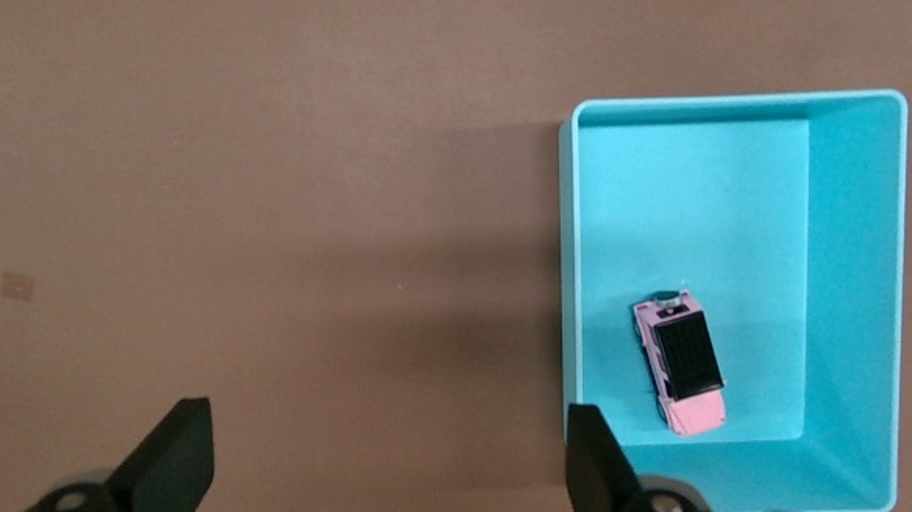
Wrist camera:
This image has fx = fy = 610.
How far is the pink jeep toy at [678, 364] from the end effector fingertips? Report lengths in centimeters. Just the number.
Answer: 39.9
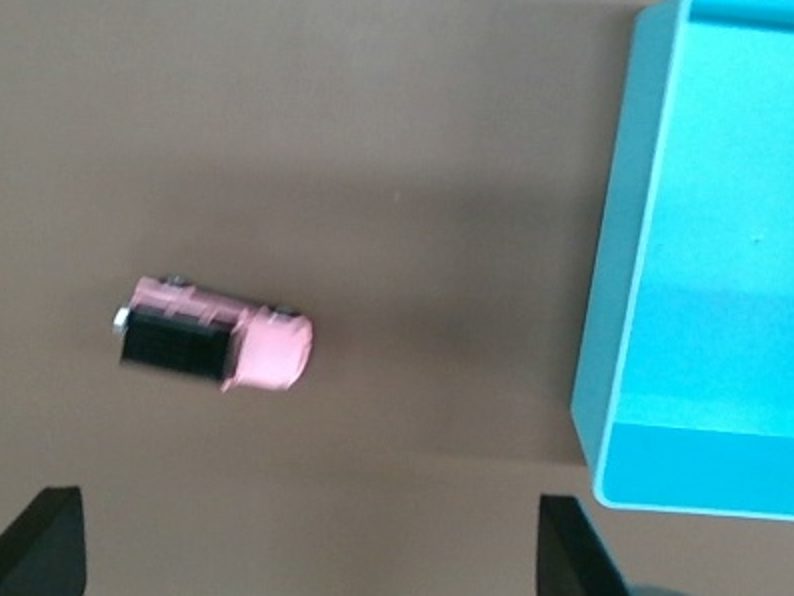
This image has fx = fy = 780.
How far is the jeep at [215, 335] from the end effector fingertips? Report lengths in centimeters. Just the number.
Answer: 32.8
